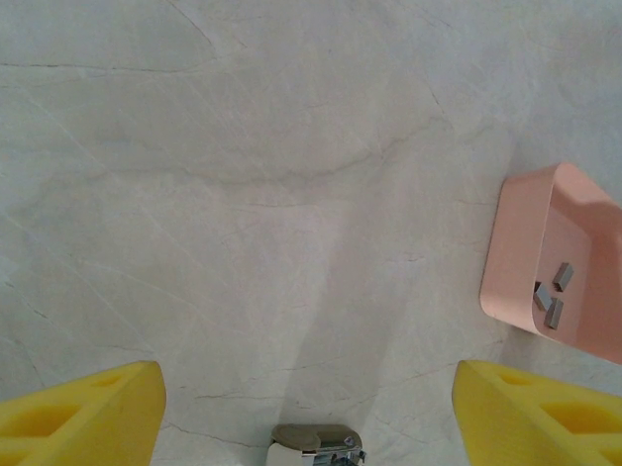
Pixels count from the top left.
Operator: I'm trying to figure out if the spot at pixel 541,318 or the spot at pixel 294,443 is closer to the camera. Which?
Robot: The spot at pixel 294,443
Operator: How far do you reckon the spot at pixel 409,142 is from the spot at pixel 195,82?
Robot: 5.7 inches
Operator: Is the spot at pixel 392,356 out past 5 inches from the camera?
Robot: Yep
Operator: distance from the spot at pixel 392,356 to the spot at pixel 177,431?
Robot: 5.4 inches
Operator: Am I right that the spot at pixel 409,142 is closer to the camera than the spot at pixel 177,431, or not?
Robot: Nope
